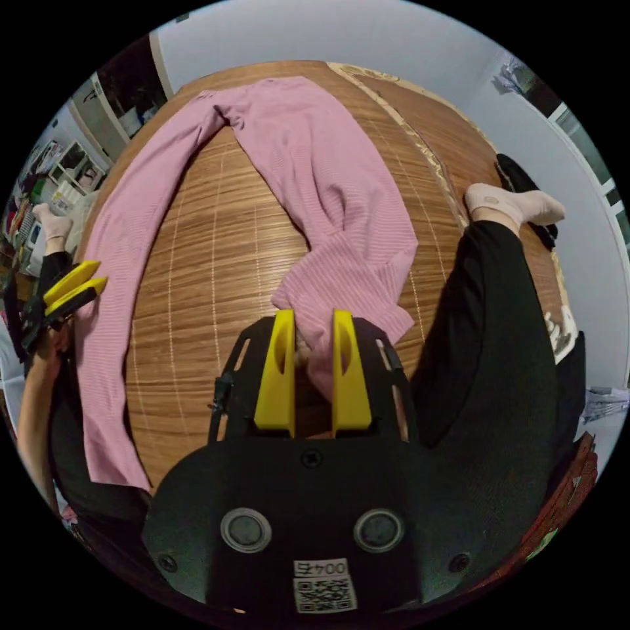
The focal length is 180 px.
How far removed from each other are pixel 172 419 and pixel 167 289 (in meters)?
0.176

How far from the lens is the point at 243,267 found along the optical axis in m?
0.212

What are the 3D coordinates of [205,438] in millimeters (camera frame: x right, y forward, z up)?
(-142, 185, -154)

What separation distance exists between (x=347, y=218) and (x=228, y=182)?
19.7 centimetres

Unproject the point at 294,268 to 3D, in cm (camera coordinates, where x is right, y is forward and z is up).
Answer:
(-2.1, 20.1, 5.8)

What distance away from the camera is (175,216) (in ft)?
0.692

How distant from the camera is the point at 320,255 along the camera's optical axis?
0.198m

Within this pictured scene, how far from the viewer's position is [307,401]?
0.198 m

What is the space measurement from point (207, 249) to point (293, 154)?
213 mm

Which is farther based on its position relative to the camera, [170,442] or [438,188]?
[438,188]

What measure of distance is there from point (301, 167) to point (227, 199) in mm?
125

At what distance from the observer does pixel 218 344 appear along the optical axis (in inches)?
7.87

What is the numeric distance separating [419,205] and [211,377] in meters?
0.399

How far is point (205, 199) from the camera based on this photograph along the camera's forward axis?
21.8 cm

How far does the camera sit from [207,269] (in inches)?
8.17

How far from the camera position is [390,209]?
22.5 centimetres

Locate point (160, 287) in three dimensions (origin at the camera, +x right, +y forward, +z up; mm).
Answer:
(-211, 199, 44)

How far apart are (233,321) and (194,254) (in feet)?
0.368

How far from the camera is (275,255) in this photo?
216 millimetres
